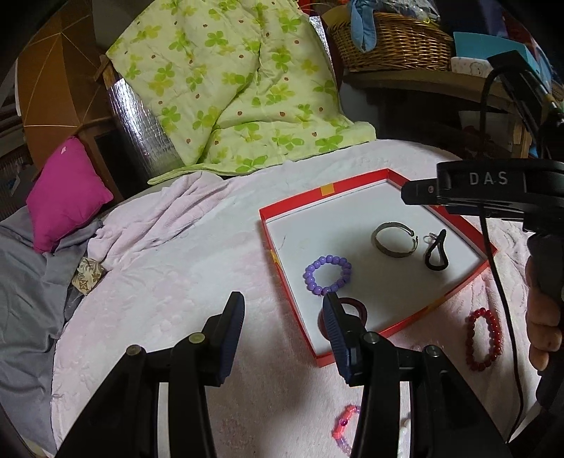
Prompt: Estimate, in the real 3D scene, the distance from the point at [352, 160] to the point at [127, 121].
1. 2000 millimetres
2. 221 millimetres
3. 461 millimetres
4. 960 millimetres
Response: 4

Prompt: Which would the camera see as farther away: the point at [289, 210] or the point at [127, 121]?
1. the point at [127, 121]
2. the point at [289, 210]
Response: 1

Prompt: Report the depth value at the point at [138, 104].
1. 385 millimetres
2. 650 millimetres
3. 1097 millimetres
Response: 2

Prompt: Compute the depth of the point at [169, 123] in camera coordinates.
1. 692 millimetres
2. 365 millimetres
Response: 1

